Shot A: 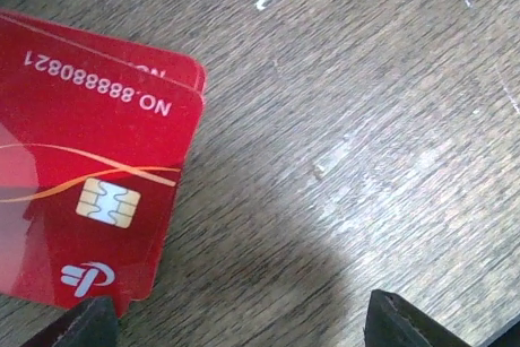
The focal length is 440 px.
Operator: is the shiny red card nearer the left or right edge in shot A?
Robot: left
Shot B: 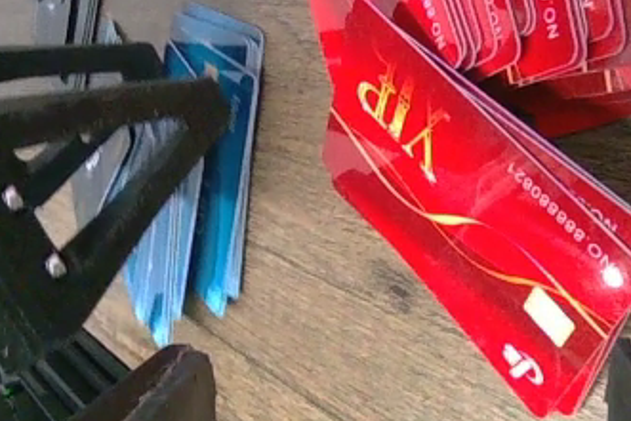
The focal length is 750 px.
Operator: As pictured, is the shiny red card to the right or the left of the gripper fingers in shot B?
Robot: right
